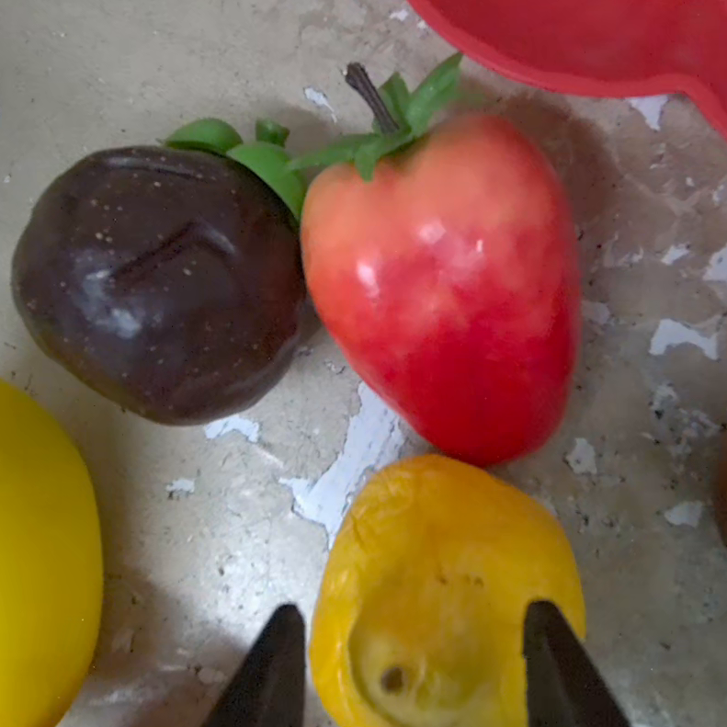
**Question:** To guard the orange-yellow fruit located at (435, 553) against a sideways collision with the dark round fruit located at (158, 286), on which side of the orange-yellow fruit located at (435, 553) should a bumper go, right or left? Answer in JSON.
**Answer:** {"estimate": "left"}

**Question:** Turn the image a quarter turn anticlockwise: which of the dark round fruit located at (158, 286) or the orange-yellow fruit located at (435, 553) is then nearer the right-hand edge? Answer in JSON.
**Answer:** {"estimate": "the orange-yellow fruit"}

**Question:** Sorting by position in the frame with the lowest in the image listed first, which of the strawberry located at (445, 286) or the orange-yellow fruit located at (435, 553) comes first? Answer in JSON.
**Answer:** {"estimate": "the orange-yellow fruit"}

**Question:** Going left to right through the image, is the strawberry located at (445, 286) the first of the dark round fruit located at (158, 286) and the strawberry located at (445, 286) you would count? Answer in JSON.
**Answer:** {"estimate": "no"}

